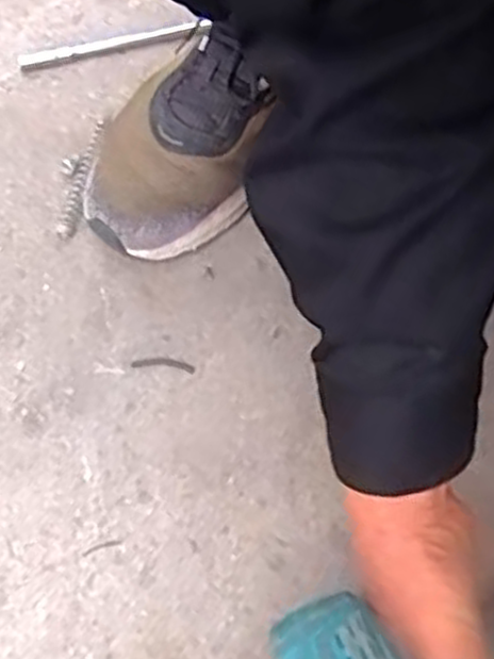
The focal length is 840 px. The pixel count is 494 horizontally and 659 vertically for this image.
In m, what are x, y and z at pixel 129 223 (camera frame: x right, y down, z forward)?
(-0.076, -0.068, 0.532)

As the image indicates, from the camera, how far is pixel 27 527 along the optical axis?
1.664 feet

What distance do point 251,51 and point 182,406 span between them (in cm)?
24.4

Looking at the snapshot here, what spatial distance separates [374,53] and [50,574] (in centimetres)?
35.0

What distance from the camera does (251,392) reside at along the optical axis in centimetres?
54.6

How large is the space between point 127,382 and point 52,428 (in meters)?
0.05

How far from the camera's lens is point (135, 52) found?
615mm

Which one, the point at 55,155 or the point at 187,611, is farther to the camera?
the point at 55,155

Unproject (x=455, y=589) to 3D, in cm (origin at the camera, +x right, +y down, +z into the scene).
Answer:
(9.1, 11.2, 38.7)

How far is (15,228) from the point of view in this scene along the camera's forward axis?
1.876 feet

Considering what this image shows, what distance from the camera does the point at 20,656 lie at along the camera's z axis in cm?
48.8

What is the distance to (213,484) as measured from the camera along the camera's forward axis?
0.52 m

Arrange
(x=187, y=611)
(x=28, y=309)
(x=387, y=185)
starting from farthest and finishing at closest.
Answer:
(x=28, y=309) > (x=187, y=611) > (x=387, y=185)

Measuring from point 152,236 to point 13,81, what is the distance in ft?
0.60

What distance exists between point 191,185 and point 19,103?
17.2cm

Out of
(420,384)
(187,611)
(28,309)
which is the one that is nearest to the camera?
(420,384)

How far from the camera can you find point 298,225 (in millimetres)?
381

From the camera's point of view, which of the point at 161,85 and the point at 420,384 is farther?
the point at 161,85

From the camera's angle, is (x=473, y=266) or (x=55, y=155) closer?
(x=473, y=266)

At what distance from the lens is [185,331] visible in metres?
0.55

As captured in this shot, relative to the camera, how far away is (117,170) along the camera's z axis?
543 mm

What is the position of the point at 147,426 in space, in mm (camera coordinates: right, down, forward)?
(-63, 60, 533)

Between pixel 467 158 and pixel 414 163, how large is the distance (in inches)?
0.84
